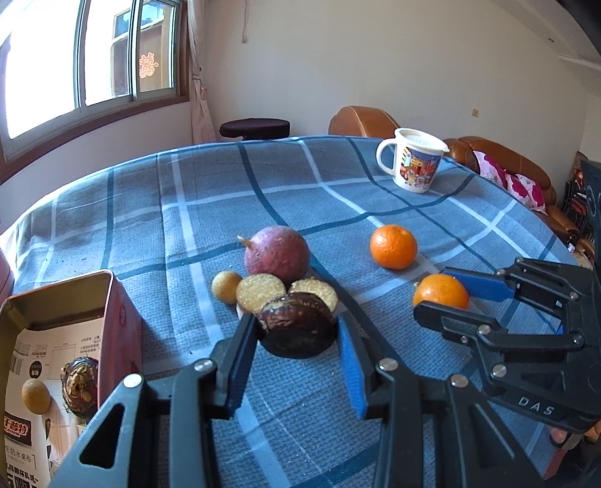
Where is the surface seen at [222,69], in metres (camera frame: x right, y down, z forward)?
(-0.757, -1.735, 1.864)

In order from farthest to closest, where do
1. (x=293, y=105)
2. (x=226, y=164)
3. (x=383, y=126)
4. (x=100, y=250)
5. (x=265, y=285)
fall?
(x=293, y=105) → (x=383, y=126) → (x=226, y=164) → (x=100, y=250) → (x=265, y=285)

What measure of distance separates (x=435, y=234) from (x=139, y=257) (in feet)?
1.152

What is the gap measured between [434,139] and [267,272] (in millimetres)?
404

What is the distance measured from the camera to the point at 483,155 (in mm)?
1780

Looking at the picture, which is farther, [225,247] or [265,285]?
[225,247]

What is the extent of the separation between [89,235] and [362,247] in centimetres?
33.4

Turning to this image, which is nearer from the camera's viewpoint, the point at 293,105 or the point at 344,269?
the point at 344,269

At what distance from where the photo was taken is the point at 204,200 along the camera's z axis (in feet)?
0.970

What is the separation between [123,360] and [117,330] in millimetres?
18

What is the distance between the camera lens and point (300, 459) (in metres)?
0.092

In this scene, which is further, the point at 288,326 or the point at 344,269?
the point at 344,269

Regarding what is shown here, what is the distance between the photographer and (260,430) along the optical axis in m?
0.104

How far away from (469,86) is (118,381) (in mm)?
3137

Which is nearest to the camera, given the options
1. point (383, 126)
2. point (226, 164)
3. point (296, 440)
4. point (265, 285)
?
point (296, 440)

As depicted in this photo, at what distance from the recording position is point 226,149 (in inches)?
13.33

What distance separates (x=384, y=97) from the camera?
1.998 metres

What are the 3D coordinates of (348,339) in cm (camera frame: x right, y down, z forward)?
(2.0, 3.9, 9.3)

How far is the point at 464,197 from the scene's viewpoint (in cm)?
36.3

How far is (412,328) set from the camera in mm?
169

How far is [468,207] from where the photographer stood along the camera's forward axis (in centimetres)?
34.7

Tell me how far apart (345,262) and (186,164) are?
258mm

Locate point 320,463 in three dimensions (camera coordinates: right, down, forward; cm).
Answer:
(1.2, 11.6, 9.0)
